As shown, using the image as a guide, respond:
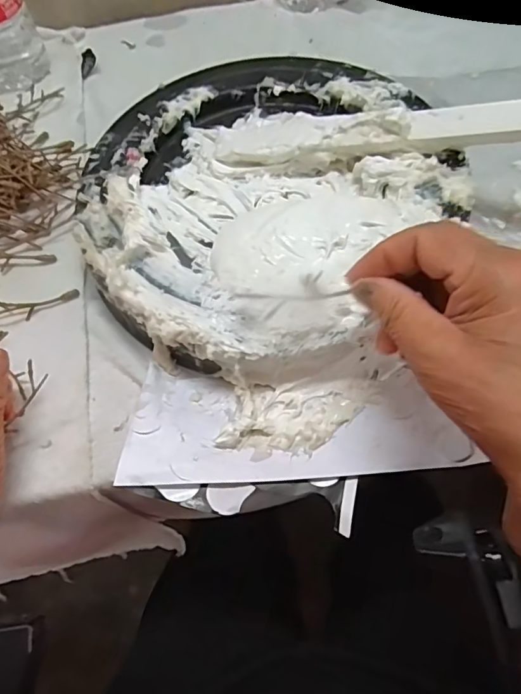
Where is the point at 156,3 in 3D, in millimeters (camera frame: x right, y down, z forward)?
(-117, -387, 556)

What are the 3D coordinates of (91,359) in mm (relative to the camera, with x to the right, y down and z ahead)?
(-117, 9, 343)

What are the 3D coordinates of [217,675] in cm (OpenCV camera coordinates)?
(-5.1, 39.0, 58.6)

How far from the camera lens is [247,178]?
37.6 cm

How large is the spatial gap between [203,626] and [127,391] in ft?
1.36

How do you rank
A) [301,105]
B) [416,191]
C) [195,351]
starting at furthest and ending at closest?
[301,105] → [416,191] → [195,351]

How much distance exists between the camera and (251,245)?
1.065 ft

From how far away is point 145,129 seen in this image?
38.9 centimetres

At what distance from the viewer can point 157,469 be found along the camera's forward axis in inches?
11.40

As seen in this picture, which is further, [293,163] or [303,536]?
[303,536]

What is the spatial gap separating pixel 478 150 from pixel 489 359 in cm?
29.9

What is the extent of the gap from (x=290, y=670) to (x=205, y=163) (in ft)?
1.88

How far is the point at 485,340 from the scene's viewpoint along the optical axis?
196 millimetres

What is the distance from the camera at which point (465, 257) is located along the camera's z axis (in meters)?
0.20

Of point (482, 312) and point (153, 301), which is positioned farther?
point (153, 301)

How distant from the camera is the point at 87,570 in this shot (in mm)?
940

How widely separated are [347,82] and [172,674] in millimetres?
642

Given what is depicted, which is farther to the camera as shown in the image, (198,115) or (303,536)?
(303,536)

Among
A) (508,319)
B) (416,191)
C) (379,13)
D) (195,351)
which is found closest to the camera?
(508,319)

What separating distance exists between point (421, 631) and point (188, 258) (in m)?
0.50

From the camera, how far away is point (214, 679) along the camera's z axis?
1.916 ft

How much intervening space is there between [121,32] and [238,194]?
11.86 inches

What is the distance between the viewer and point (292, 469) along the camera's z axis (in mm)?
296
